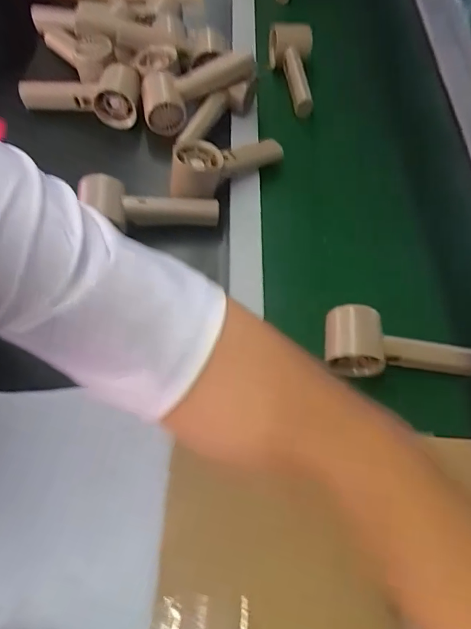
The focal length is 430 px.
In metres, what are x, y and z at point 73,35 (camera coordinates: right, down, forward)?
(-0.239, -0.412, 0.640)

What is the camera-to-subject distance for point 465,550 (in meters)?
0.20

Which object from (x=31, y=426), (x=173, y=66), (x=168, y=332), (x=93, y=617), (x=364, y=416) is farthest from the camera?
(x=173, y=66)

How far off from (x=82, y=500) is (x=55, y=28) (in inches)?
26.44

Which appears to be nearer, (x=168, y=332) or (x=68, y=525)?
(x=168, y=332)

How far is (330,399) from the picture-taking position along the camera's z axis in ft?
0.72

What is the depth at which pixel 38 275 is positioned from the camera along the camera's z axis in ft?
0.59

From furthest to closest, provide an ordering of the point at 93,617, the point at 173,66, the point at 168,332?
the point at 173,66
the point at 93,617
the point at 168,332

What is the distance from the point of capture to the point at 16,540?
0.35 m

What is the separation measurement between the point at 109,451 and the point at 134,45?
1.764ft

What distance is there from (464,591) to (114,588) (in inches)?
10.56

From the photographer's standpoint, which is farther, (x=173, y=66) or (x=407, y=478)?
(x=173, y=66)

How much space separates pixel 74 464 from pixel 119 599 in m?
0.11

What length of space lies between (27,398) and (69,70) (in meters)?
0.51

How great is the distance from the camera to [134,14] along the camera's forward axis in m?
0.67

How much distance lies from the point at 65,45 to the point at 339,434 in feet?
2.33

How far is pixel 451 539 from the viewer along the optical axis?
0.20 meters

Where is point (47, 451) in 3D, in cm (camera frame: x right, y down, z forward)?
(-16.7, 12.1, 38.5)

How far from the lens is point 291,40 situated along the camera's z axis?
2.199 ft

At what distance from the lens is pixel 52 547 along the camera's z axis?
1.165 ft

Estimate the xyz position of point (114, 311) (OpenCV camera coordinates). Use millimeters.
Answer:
(-52, -1, 185)

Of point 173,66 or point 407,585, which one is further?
point 173,66

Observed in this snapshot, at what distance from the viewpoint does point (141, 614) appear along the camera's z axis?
34.1 cm
